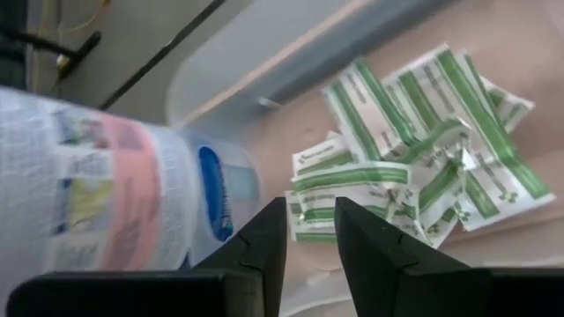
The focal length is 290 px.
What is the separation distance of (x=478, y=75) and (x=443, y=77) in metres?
0.015

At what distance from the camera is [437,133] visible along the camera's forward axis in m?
0.135

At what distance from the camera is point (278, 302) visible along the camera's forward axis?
81 millimetres

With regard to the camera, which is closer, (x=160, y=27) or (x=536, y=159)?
(x=536, y=159)

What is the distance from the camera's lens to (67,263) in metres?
0.107

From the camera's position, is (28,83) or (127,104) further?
(28,83)

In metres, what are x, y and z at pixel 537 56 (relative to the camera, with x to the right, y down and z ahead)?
(0.118, -0.048, 0.134)

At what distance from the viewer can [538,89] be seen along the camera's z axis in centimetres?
13.3

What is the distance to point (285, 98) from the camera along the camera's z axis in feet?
0.676

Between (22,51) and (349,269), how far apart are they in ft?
14.594

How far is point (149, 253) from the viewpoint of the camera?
135mm

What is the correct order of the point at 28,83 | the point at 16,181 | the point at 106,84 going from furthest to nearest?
the point at 28,83
the point at 106,84
the point at 16,181

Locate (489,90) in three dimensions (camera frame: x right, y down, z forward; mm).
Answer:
(94, -32, 132)

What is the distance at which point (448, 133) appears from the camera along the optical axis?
0.133 metres

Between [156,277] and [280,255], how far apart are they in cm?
5.1

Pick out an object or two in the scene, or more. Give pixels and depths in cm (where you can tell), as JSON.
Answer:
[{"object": "white canister", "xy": [97, 176], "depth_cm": 11.6}, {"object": "clear tray", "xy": [263, 75]}]

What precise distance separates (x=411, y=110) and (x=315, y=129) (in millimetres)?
66

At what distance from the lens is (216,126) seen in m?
0.190
